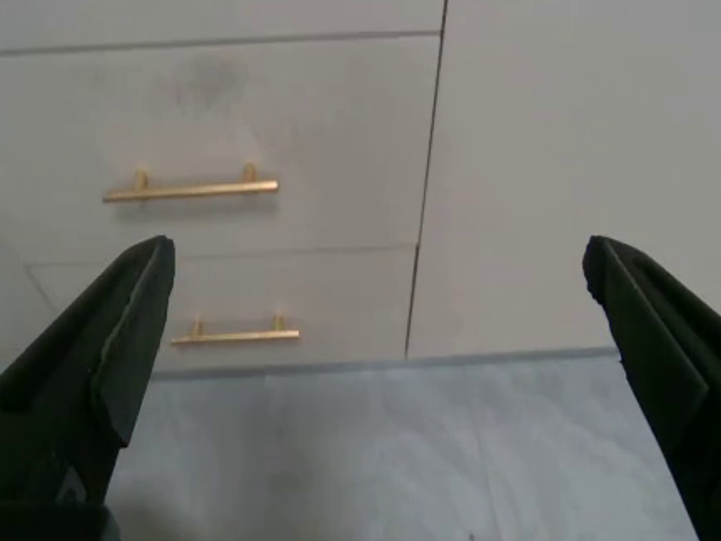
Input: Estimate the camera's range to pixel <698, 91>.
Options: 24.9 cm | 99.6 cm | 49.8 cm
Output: 49.8 cm
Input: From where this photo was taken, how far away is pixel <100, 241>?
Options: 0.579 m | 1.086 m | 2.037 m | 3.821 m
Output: 0.579 m
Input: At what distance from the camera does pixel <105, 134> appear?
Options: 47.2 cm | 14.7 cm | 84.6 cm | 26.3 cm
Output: 47.2 cm
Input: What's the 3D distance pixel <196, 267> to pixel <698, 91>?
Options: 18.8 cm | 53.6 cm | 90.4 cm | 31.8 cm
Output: 53.6 cm
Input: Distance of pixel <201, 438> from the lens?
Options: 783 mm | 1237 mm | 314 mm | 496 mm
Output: 783 mm
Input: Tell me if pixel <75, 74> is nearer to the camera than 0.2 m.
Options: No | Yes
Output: No
